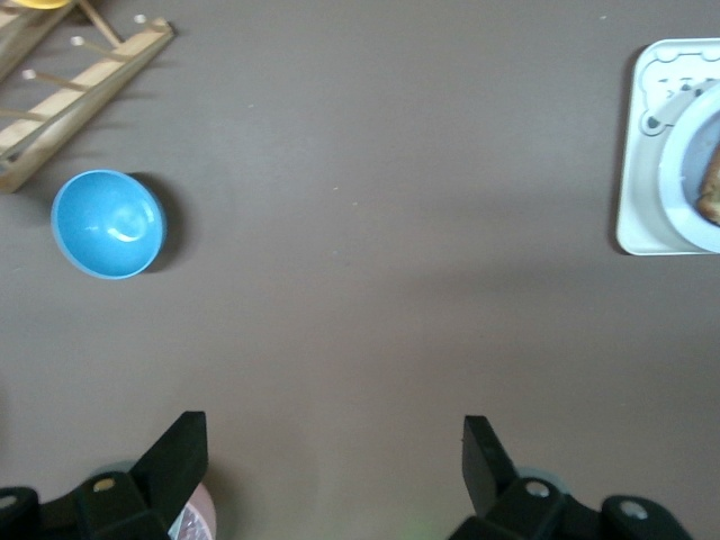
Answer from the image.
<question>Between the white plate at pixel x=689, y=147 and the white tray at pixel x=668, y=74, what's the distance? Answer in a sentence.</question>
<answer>The segment joining the white plate at pixel x=689, y=147 and the white tray at pixel x=668, y=74 has a length of 9.5 centimetres.</answer>
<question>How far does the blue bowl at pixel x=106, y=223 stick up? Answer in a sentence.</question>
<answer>The blue bowl at pixel x=106, y=223 stands 4.7 centimetres high.</answer>
